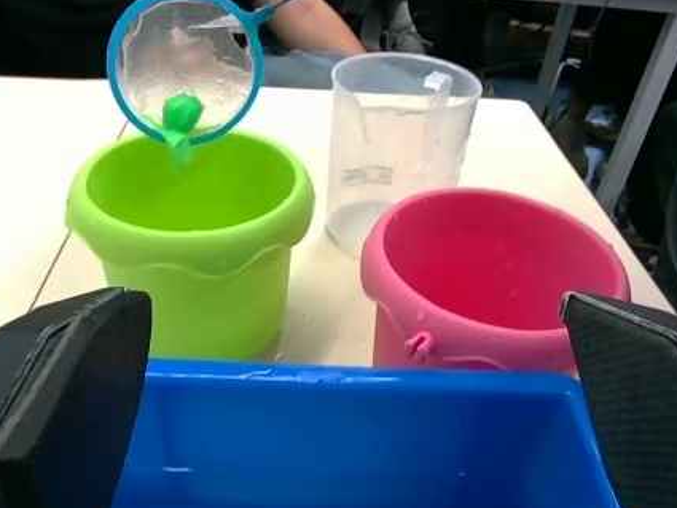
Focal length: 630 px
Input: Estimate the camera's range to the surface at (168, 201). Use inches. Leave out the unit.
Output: 12.8
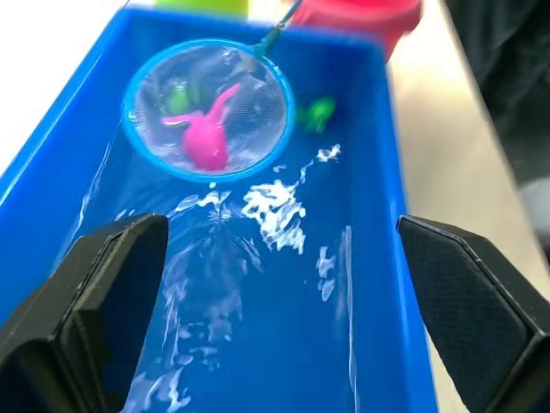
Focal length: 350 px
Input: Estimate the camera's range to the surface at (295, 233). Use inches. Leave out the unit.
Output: 8.2
